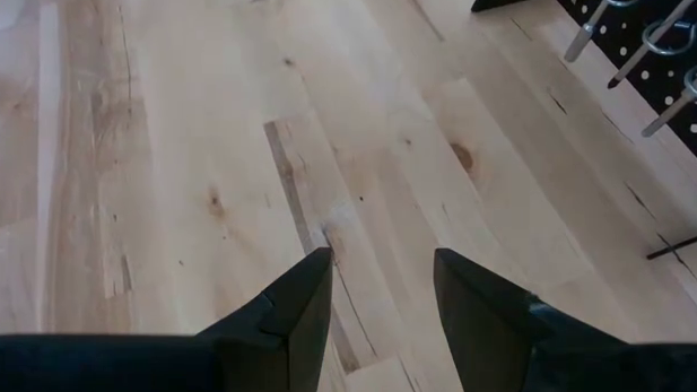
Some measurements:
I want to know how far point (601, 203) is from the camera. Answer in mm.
258 mm
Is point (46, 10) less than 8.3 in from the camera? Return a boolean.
False
